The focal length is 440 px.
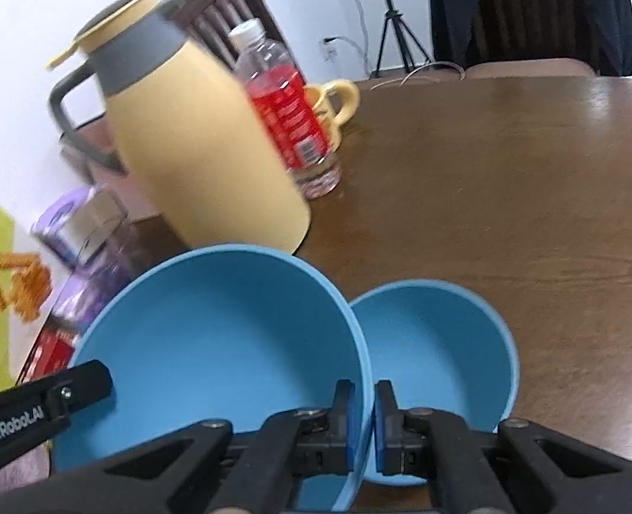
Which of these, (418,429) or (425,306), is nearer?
(418,429)

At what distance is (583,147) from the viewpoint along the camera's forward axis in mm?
433

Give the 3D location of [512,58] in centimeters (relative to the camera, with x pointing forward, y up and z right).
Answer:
(104.6, 56.5, 52.7)

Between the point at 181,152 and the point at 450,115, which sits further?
the point at 450,115

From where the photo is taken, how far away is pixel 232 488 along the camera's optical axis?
2.52 inches

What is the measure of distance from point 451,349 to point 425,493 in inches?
4.55

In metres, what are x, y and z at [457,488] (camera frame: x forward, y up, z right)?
(0.061, -0.037, 0.022)

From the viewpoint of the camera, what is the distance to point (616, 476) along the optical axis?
5.4 cm

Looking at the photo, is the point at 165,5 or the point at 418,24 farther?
the point at 418,24

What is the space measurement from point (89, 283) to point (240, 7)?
80.5cm

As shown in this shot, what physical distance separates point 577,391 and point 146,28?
45.5 centimetres

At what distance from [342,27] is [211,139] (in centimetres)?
149.7

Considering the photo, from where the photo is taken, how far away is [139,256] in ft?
1.602

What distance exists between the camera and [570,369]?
301 millimetres

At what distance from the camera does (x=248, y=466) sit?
72 millimetres

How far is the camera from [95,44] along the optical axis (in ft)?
0.989

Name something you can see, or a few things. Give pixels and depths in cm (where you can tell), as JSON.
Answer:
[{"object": "yellow mug", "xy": [334, 103]}, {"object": "wooden table", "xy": [626, 216], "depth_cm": 36.0}]

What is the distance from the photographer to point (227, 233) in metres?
0.438
